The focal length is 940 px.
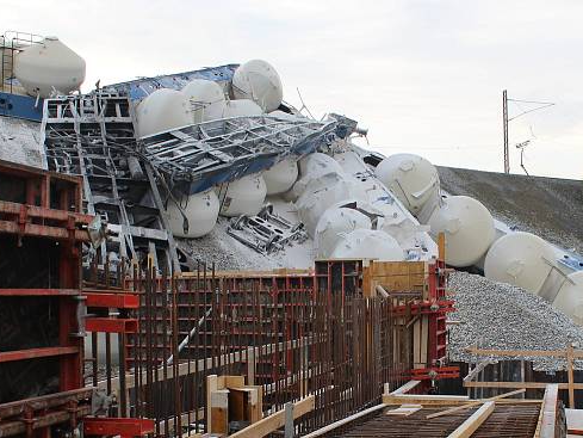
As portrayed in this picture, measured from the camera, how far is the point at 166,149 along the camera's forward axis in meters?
25.1

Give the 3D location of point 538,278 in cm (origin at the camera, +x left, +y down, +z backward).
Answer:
(-729, 176, -2746)

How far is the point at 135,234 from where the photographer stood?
2292 cm

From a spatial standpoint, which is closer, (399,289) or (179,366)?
(179,366)

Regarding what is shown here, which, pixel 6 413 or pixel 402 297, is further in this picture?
pixel 402 297

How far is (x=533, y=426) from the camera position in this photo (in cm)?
793

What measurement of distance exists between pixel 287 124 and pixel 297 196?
2.46 meters

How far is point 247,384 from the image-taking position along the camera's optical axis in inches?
353

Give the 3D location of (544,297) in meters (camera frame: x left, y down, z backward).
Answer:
(-7.46, 2.32, -27.40)

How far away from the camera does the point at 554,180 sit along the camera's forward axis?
52554 millimetres

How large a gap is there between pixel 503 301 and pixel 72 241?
18.5 meters

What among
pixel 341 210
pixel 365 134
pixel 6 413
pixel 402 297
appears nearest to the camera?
pixel 6 413

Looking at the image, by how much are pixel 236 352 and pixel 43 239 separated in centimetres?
363

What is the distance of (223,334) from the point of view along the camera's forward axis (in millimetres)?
8603

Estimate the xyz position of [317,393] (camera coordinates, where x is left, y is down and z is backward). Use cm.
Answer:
(-28, 182, -984)

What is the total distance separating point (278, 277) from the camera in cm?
1569

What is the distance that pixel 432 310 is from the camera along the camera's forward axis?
51.2 feet

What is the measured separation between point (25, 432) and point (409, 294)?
1146cm

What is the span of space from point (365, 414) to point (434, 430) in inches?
51.9

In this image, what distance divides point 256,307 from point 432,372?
647 cm

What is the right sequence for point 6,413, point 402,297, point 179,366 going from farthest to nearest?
point 402,297
point 179,366
point 6,413

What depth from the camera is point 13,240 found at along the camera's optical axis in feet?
18.1

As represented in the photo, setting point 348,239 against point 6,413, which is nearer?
point 6,413
